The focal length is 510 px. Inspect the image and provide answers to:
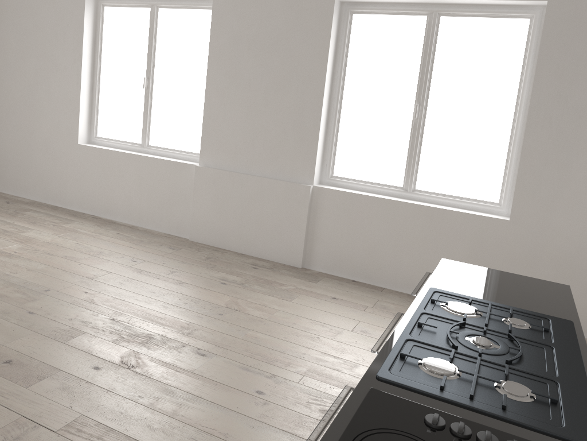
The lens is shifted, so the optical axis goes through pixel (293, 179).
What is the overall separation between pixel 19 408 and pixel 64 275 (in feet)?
6.04

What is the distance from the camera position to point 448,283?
7.10 ft

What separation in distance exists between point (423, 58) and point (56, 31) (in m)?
4.43

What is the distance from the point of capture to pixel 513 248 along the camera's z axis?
4235 millimetres

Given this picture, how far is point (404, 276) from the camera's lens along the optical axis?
15.2ft

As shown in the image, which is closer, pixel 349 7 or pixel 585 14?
pixel 585 14

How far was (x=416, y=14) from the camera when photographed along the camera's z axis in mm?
4577

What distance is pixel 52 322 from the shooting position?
3.30 meters

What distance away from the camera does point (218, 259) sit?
499cm

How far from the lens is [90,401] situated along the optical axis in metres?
2.53

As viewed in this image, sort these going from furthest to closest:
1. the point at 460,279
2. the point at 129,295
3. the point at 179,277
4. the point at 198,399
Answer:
the point at 179,277, the point at 129,295, the point at 198,399, the point at 460,279

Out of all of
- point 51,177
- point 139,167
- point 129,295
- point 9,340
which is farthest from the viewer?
point 51,177

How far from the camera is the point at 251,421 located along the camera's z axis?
2512 mm

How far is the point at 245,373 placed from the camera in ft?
9.67

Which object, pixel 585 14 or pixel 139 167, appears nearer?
pixel 585 14

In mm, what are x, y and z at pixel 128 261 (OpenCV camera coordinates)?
(-1508, 746, 4638)

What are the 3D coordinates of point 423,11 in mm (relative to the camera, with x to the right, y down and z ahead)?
(1166, -1501, 4532)

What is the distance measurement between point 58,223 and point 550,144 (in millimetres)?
4987

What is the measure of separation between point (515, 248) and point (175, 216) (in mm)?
3485

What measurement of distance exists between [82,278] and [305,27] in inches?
118

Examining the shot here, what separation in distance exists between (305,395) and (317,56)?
3.11 metres

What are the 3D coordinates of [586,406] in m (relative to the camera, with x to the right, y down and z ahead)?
(0.74, 0.57, 1.28)

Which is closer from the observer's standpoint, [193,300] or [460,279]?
[460,279]
